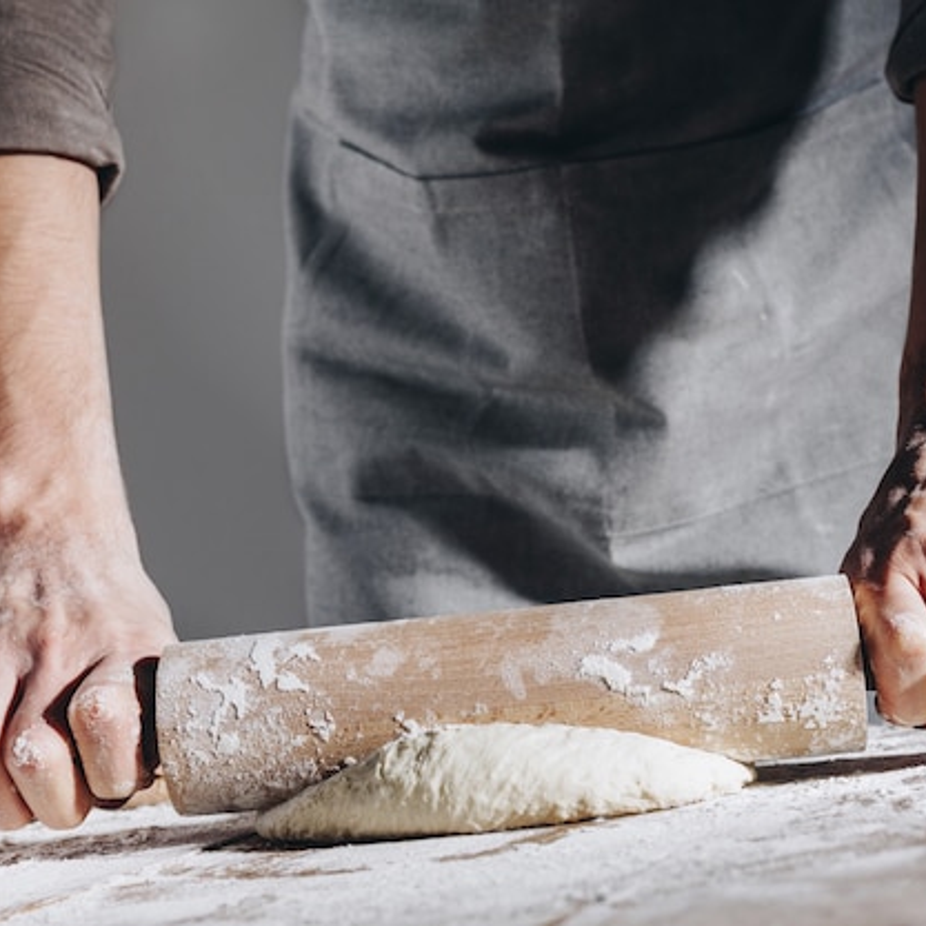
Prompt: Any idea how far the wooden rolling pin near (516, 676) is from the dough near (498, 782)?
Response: 1.8 inches.

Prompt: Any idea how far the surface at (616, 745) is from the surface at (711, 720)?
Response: 1.5 inches.

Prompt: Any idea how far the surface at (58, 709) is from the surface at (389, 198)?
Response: 16.5 inches.

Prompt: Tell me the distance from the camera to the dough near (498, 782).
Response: 30.6 inches.

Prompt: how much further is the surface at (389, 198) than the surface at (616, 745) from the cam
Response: 14.6 inches.

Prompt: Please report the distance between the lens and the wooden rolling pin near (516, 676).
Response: 31.8 inches.

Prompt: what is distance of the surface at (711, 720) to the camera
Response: 31.7 inches.

